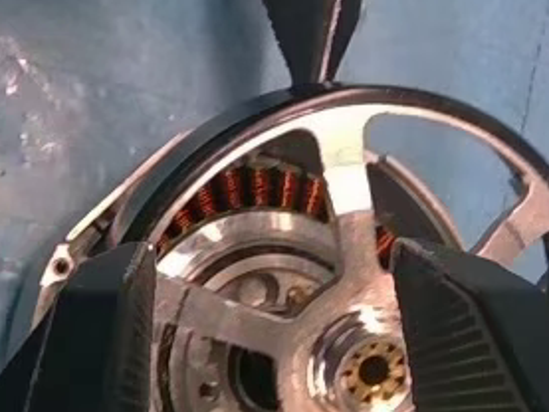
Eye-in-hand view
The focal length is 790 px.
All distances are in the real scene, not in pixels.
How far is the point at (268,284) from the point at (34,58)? ~2.9 in
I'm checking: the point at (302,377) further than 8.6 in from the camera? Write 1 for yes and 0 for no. 0
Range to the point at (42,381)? 2.7 in from the camera.
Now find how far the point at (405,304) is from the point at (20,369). The distance is about 2.0 in.
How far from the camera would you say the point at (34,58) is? 6.6 in, roughly.
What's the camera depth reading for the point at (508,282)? The point at (508,282) sits about 3.4 in away.
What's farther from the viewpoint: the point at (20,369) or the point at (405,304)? The point at (405,304), I'd say.
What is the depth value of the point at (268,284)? It's roughly 5.5 in from the lens.
